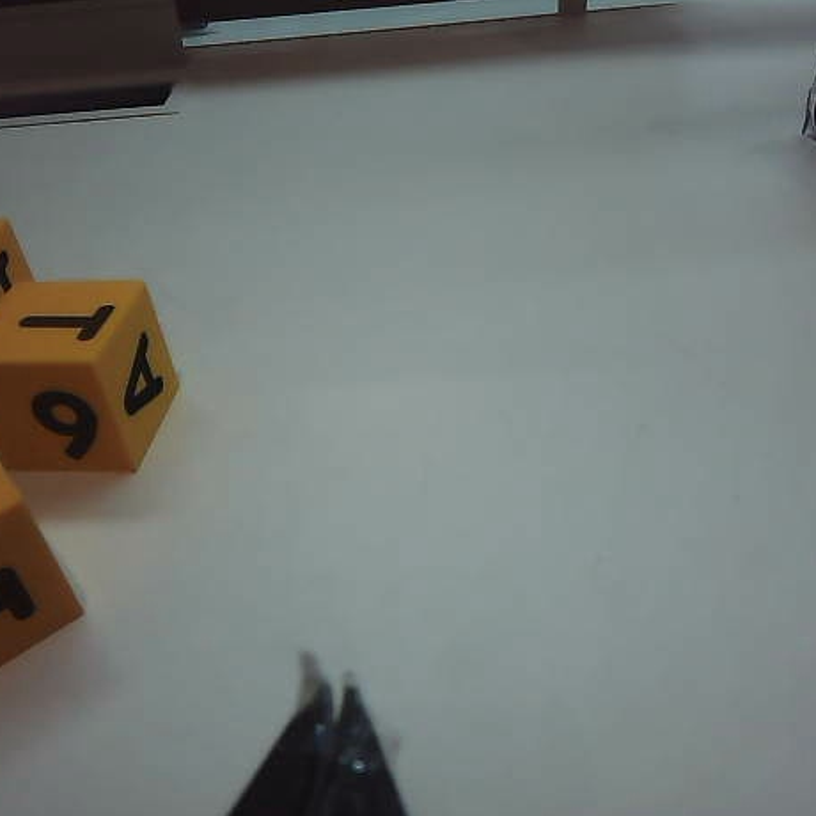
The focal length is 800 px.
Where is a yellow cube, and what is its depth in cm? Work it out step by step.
Position in the image: (66, 376)
Endpoints: (64, 282), (64, 469)
Span in the image = 469 - 282 = 187 px
True span ≈ 6.8 cm
Distance from the camera = focal length × true span / span in the image = 800 × 6.8 / 187 = 29.1 cm
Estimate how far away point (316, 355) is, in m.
0.339
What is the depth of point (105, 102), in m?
0.605
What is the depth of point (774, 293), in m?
0.350
